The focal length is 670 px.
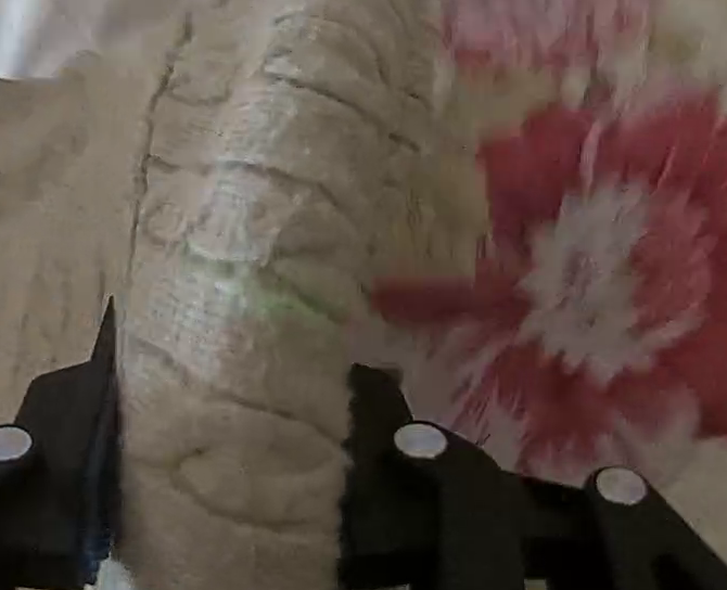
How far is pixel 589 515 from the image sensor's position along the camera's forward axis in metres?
0.080

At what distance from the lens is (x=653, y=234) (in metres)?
0.171

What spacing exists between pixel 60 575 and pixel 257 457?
2.9cm

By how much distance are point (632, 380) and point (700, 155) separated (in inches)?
2.63

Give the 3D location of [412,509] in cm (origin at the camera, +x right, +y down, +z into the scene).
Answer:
(0.7, 2.8, 8.3)

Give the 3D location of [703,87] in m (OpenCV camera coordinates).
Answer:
(0.106, -0.055, 0.179)

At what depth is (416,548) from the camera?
0.078 metres

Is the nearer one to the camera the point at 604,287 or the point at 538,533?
the point at 538,533

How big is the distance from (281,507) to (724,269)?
0.130 meters

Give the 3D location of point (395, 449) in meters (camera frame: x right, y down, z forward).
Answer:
(0.005, 0.021, 0.089)

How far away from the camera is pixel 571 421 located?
158mm

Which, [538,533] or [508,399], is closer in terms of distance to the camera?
[538,533]

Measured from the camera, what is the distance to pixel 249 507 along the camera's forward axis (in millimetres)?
82

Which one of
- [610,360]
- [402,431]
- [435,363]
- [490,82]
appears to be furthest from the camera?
[490,82]

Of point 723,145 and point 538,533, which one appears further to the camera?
point 723,145

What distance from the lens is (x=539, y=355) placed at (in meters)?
0.170

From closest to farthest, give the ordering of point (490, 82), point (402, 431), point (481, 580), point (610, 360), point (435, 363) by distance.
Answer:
point (481, 580) < point (402, 431) < point (610, 360) < point (435, 363) < point (490, 82)

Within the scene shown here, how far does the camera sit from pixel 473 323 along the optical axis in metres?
0.183

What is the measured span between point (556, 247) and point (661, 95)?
6.0 cm

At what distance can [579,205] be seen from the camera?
7.24 inches

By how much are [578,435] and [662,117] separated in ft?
0.314

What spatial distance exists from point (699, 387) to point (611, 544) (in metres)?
0.090

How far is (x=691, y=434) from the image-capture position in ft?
0.471
